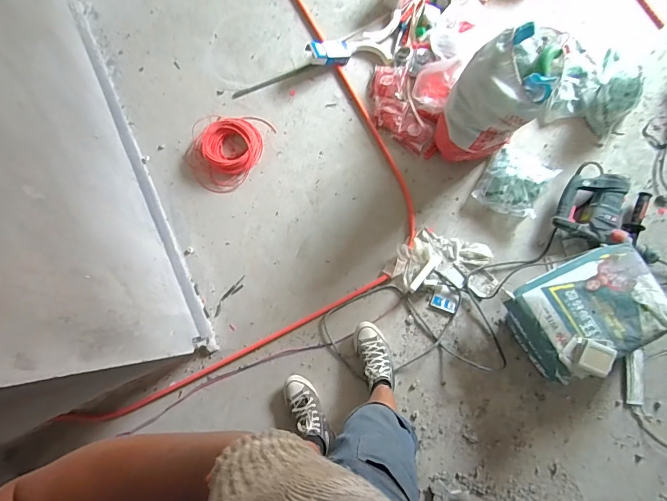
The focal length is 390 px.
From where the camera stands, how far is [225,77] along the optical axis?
1.652m

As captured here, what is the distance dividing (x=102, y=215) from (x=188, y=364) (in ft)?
2.079

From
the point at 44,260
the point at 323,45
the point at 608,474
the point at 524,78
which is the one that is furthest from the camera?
the point at 323,45

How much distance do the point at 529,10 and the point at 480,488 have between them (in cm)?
183.6

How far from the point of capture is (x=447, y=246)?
1.460m

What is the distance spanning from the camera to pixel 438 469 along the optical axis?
1.298 metres

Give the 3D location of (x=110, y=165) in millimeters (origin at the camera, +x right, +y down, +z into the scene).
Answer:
(-706, -268, 1238)

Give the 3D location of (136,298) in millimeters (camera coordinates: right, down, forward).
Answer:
(-508, 125, 1010)

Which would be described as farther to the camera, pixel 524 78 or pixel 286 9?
pixel 286 9

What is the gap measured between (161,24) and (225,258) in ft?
3.619

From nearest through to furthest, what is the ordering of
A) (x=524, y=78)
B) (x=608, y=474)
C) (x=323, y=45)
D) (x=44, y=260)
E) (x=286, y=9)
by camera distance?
1. (x=44, y=260)
2. (x=524, y=78)
3. (x=608, y=474)
4. (x=323, y=45)
5. (x=286, y=9)

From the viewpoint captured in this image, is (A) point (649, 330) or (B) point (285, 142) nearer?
(A) point (649, 330)

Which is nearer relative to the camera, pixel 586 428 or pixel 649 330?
pixel 649 330

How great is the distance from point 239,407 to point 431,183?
107.9cm

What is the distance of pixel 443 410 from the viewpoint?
1.334 meters

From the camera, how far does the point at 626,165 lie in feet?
4.949

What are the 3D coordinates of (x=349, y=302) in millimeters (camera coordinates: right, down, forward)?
(59, 190, 1434)

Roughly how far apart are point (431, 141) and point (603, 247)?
695 mm

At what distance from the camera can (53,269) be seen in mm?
752

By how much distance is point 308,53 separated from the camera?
1.613m

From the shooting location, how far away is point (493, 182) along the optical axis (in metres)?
1.438

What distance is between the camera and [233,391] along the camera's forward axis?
1.381 meters

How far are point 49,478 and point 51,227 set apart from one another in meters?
0.688
